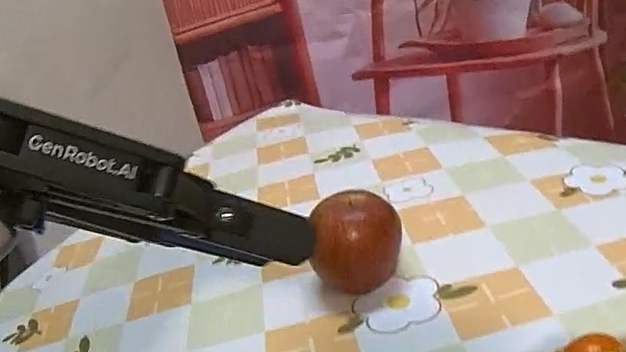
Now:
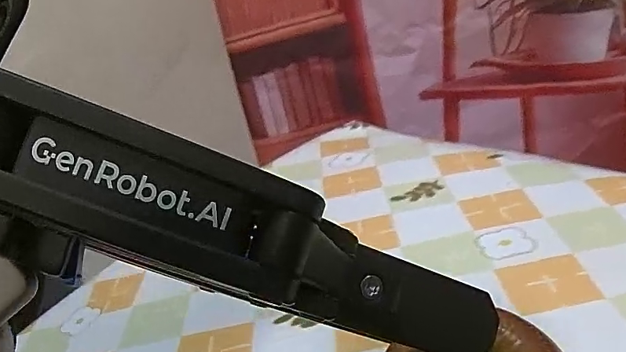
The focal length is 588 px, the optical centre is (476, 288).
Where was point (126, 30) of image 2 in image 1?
[80, 27]
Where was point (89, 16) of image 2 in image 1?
[46, 15]
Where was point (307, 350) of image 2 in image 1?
[238, 281]
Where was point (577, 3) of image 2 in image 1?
out of view
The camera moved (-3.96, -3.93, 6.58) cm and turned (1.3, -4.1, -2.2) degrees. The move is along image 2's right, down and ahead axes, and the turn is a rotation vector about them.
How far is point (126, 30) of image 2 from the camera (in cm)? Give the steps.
Same point in image 1: (80, 27)
Lens distortion: too large to triangulate
Estimated depth ~ 94.9 cm
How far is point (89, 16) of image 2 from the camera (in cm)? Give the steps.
Same point in image 1: (46, 15)
Lens distortion: too large to triangulate
Estimated depth ~ 90.8 cm
